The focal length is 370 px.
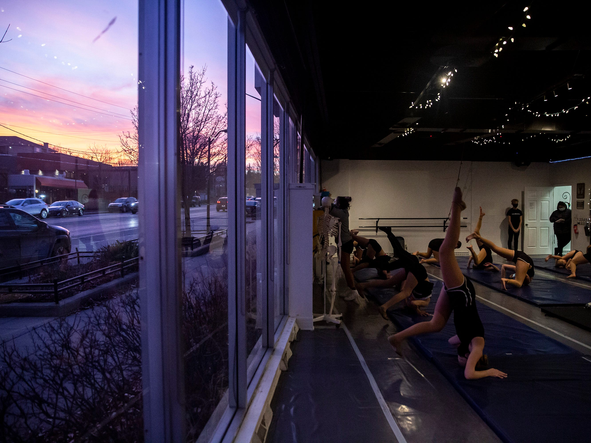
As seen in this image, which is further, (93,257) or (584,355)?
(584,355)

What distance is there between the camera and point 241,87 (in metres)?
2.33

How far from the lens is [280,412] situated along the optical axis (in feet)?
8.65

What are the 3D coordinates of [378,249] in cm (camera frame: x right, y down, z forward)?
(148, 50, 652)

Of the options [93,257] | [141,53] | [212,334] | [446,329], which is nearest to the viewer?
[93,257]

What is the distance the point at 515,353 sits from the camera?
137 inches

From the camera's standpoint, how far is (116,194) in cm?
103

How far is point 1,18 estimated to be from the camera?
2.21ft

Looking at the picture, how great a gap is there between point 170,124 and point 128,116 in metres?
0.16

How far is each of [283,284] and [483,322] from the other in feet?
8.12

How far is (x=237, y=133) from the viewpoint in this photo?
226 cm

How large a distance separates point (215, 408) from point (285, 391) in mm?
1038

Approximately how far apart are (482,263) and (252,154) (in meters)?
7.15

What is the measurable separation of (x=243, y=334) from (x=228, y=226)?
656mm

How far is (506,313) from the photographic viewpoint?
5069mm

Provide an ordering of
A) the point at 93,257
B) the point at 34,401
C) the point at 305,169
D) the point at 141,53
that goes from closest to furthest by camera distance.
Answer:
the point at 34,401, the point at 93,257, the point at 141,53, the point at 305,169

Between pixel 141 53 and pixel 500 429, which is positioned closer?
pixel 141 53

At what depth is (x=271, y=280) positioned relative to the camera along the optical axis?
3474 mm

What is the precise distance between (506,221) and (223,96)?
1192cm

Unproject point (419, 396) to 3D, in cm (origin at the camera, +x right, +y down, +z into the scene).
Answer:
(96, 136, 285)

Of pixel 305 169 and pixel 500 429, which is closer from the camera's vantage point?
pixel 500 429

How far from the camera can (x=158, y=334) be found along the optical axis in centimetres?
122

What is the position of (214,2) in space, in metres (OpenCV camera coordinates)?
(-0.45, -1.21, 2.03)
